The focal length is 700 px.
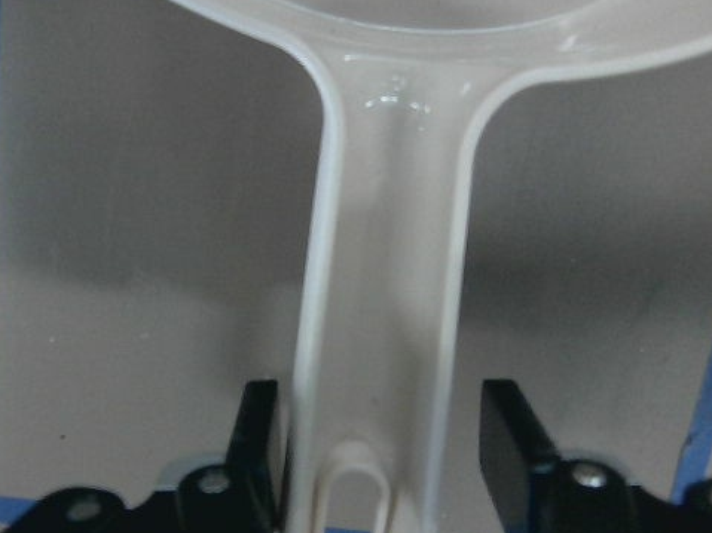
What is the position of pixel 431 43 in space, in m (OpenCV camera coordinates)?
(0.020, -0.058, 0.181)

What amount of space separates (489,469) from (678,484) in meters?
0.14

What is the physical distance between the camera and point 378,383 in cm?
14.7

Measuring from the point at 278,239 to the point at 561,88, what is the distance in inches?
3.74

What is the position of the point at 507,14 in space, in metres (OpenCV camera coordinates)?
(0.043, -0.071, 0.195)

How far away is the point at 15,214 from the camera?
0.655 feet

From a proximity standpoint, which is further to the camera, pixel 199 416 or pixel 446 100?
pixel 199 416

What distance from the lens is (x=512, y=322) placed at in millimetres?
222

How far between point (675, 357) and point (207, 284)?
0.15 m

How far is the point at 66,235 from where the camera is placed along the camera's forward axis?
203 millimetres

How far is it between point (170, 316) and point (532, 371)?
116 millimetres

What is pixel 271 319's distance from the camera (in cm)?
21.5

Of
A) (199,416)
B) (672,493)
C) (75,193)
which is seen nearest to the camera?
(75,193)

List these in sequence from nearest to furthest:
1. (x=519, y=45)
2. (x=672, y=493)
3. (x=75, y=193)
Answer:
1. (x=519, y=45)
2. (x=75, y=193)
3. (x=672, y=493)

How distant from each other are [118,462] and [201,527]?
0.465 feet

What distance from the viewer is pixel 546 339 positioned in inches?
8.86

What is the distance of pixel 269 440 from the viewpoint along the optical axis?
119 millimetres

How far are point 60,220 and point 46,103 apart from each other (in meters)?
0.03

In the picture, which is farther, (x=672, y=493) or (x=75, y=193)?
(x=672, y=493)

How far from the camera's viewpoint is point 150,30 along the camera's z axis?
0.19 m

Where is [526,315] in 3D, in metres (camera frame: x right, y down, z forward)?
(0.054, 0.015, 0.222)

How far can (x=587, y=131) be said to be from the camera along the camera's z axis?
0.686 ft
